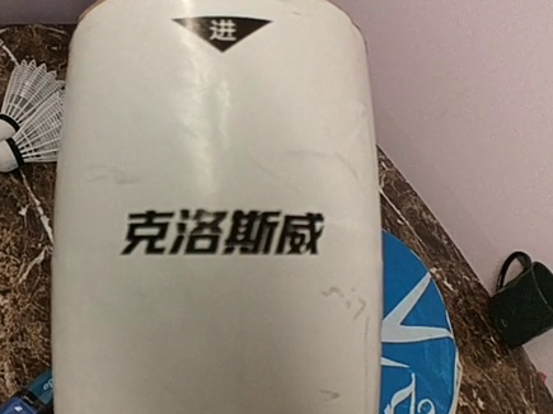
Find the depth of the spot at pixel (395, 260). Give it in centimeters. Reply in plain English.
46.7 centimetres, roughly.
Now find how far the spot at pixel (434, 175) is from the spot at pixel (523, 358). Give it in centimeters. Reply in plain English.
Approximately 30.1 centimetres.
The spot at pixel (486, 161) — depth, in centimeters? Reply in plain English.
Close to 58.6 centimetres.
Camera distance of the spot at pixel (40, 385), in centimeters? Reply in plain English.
I'd estimate 20.8 centimetres.
